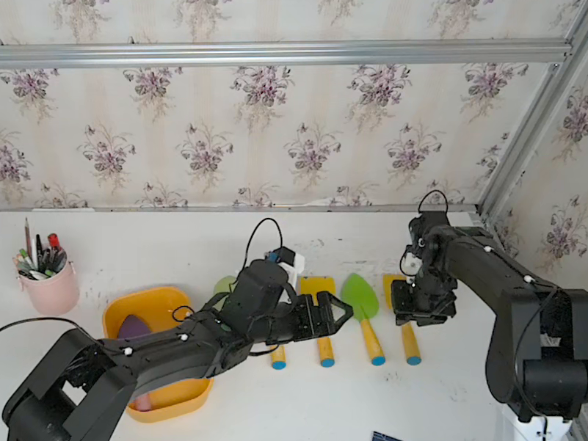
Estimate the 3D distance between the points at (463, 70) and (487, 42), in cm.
6.4
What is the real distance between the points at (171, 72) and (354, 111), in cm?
38.0
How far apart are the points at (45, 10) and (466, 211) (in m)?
0.996
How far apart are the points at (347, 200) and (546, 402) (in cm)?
75.7
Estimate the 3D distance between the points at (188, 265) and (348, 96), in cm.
47.2
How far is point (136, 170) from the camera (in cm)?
118.6
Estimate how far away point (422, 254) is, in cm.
80.9
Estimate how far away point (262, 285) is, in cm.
69.7
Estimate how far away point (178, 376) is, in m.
0.633
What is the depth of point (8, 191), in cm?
123.1
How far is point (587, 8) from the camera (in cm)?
91.2
